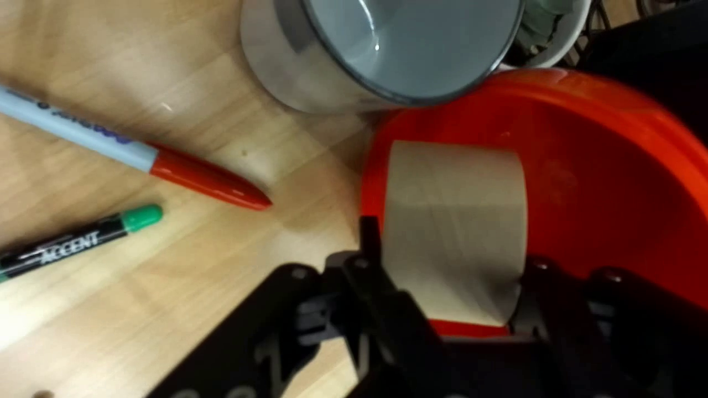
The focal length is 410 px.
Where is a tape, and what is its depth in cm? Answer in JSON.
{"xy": [454, 227], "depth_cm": 12.4}
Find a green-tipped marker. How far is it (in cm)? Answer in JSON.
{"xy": [83, 243], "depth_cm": 15.9}
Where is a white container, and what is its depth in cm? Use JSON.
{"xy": [570, 33], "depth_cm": 20.2}
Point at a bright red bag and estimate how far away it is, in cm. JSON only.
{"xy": [598, 166], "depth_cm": 17.7}
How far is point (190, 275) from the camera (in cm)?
19.1
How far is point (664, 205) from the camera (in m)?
0.164
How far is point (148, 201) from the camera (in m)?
0.179
